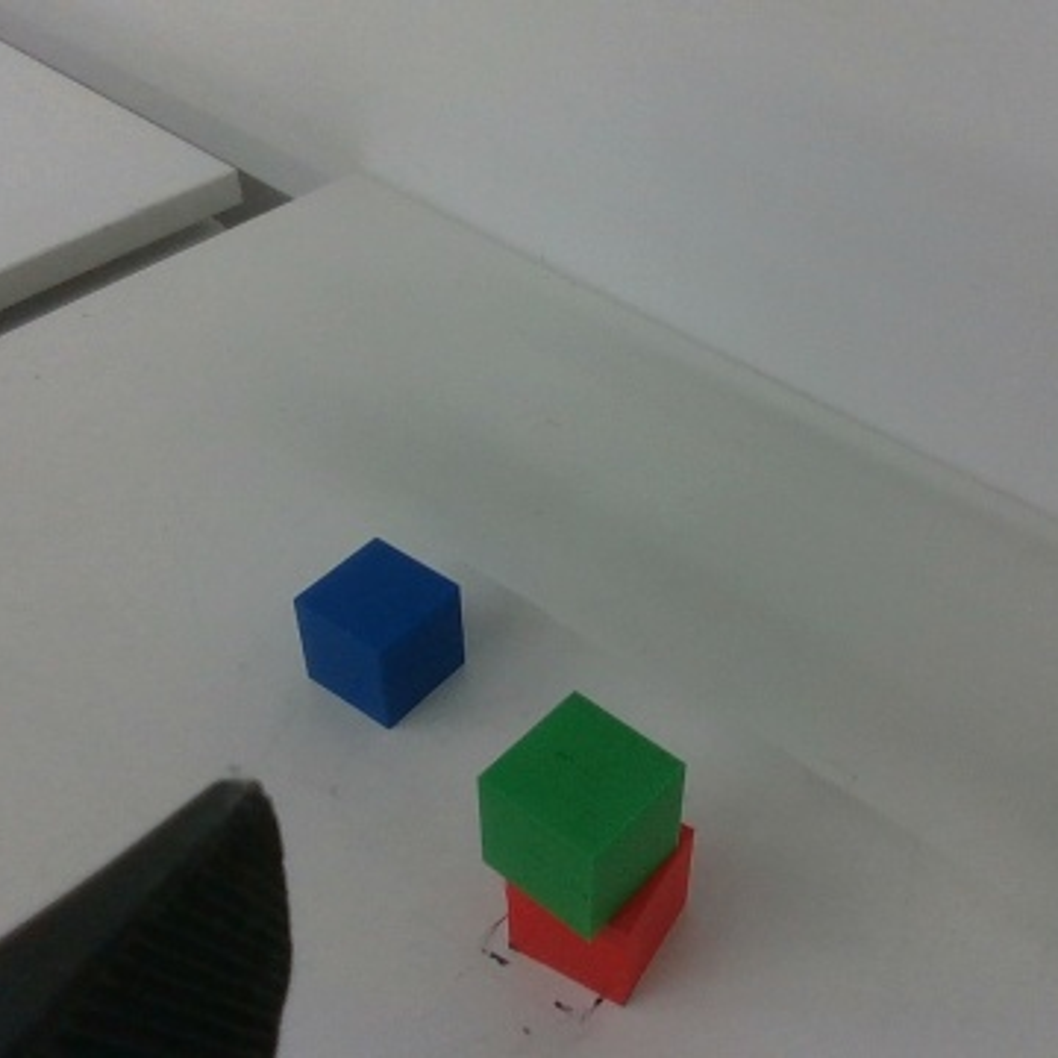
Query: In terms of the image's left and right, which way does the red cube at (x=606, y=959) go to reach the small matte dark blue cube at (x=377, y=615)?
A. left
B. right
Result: A
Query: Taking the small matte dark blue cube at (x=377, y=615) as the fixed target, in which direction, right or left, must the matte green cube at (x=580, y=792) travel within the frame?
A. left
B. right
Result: A
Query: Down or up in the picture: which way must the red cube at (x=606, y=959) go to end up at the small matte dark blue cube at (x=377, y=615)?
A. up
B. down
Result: A
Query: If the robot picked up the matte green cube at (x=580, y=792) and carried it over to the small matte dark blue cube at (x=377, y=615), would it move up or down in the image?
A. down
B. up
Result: B
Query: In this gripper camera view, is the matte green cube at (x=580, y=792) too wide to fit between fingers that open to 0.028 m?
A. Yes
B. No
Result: A
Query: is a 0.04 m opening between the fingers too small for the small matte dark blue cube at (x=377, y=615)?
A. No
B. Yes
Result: B
